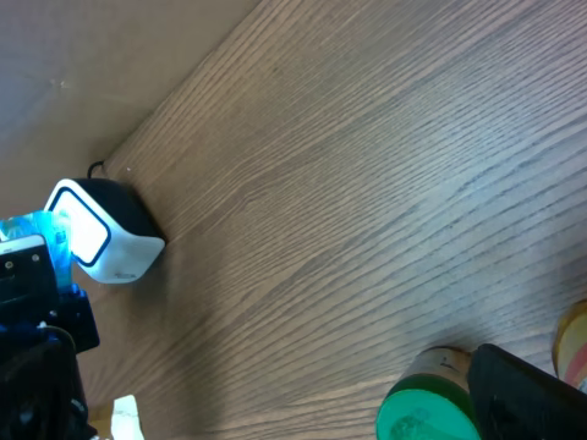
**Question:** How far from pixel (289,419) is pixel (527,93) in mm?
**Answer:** approximately 355 millimetres

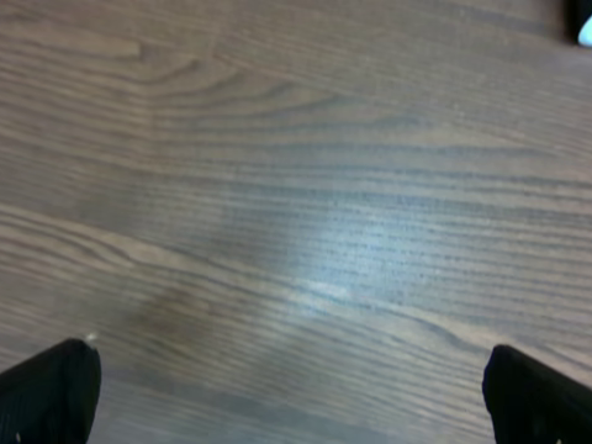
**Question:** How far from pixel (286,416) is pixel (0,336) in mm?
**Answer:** approximately 169 millimetres

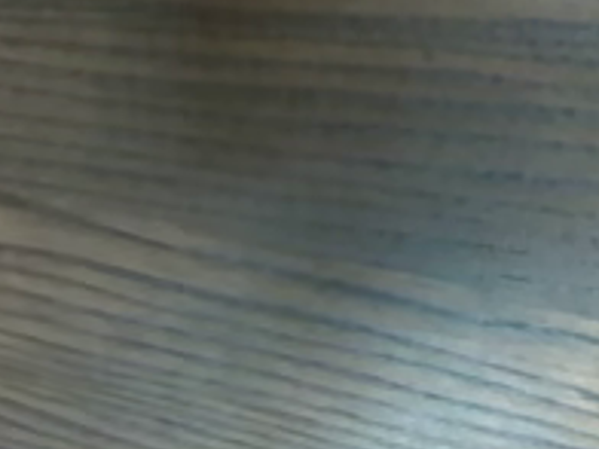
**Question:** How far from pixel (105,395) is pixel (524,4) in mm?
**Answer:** approximately 134 millimetres

